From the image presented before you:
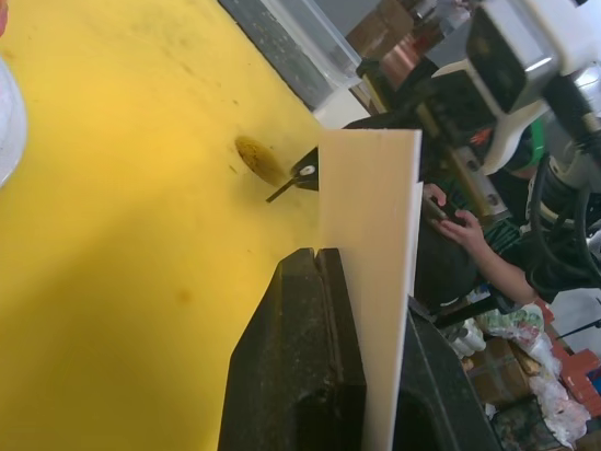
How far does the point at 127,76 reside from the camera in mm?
224

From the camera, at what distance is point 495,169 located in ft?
0.74

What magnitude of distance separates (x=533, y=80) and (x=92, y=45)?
20.3 cm

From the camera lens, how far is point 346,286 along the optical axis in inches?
2.84

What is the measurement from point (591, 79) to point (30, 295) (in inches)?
11.64

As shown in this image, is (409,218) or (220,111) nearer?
(409,218)

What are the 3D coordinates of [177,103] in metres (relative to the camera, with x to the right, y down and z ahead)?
(-0.070, -0.069, 0.246)

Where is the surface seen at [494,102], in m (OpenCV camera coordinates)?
(0.086, -0.055, 0.194)

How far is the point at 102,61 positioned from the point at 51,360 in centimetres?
15.4

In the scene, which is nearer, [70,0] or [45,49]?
[45,49]

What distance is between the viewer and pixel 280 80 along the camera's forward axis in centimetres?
39.1

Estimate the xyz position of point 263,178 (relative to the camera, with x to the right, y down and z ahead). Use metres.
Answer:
(-0.023, -0.028, 0.268)

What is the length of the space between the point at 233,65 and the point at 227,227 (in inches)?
6.61

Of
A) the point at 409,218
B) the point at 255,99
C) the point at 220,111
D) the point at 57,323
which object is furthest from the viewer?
the point at 255,99

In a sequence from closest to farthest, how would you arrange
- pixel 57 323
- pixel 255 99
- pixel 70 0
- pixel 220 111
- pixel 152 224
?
pixel 57 323
pixel 152 224
pixel 70 0
pixel 220 111
pixel 255 99

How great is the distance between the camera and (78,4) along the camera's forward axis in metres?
0.23

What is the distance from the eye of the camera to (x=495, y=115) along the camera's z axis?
201 mm

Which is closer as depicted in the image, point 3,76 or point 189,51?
point 3,76

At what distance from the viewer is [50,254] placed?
5.55 inches

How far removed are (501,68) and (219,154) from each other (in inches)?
5.83

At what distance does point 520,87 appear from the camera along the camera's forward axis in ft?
0.55

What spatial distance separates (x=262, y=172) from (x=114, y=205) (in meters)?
0.11

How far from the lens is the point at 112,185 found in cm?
17.5
